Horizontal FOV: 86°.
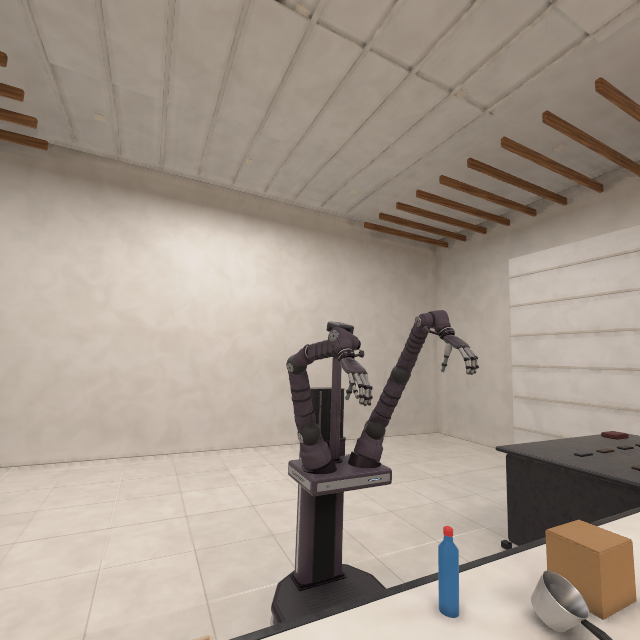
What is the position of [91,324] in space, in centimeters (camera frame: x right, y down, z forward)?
(-313.4, 6.2, 468.5)

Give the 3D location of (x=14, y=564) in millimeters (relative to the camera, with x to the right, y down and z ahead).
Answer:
(-2049, 1640, 2291)

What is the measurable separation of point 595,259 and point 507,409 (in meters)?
2.724

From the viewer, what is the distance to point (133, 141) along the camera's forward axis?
14.976 feet

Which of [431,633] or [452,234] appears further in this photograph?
[452,234]

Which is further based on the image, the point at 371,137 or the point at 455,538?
the point at 371,137

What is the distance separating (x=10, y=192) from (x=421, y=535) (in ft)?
20.237

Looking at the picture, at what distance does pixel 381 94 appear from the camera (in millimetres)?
3577

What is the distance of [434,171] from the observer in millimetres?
5016

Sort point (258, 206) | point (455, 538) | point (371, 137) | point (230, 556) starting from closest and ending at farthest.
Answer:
point (230, 556) → point (455, 538) → point (371, 137) → point (258, 206)

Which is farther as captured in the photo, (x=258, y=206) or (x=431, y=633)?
(x=258, y=206)

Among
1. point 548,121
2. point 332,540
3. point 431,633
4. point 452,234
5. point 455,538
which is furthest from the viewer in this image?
point 452,234

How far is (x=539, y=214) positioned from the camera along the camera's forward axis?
18.701 ft

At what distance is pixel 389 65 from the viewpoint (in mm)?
3226

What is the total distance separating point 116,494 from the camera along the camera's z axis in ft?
11.453

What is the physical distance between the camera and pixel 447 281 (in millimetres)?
7372

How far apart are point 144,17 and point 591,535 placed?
14.118ft

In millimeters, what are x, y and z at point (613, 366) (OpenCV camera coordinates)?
(3827, 606, 4453)

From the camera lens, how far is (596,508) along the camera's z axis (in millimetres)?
2215

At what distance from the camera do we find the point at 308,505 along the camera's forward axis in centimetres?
181.8

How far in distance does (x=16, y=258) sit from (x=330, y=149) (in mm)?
4302

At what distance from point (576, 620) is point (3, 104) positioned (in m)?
6.214

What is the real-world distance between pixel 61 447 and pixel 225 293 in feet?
9.765
